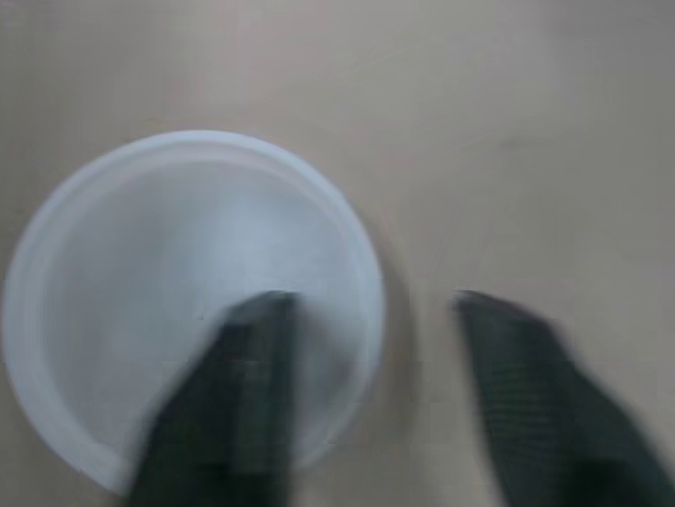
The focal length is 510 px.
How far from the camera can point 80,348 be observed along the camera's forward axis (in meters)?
0.090

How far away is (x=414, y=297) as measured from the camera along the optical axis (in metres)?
0.100

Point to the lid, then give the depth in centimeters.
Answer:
[174, 272], 9.8 centimeters

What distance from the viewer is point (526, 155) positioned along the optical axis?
0.107 meters

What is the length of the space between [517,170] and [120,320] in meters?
0.085

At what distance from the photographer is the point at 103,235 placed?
9.5 centimetres

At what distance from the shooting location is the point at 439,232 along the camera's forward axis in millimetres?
103

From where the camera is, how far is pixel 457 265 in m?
0.101

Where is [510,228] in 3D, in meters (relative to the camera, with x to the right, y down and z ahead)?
(0.036, -0.005, 0.103)

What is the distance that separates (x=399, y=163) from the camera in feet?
0.347

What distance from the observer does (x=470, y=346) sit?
90mm

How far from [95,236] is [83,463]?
4.1cm

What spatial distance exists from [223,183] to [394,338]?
4.6 centimetres

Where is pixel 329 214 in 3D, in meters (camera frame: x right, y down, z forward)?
(-0.002, -0.008, 0.100)
